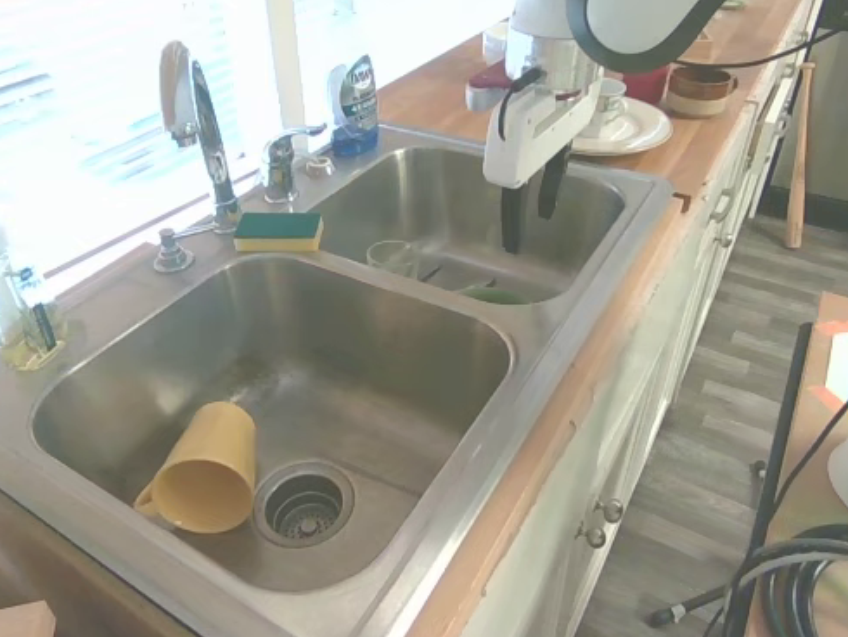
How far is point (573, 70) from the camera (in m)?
0.614
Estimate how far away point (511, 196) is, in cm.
67.7
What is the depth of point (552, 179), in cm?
75.6
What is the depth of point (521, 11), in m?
0.610
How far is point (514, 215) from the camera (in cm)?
69.0
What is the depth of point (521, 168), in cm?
62.3
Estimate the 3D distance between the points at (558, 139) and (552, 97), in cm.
5.8
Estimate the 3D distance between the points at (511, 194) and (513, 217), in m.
0.028
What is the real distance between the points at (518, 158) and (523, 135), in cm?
2.0
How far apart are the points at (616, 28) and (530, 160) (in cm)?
16.8
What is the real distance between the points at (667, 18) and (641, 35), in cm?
2.0
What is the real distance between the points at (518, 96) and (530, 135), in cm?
3.8
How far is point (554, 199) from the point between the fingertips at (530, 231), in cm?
4.7
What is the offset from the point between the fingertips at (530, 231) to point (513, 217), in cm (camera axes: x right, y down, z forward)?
-2.9, -1.1, -6.2
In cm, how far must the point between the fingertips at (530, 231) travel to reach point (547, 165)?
7.5
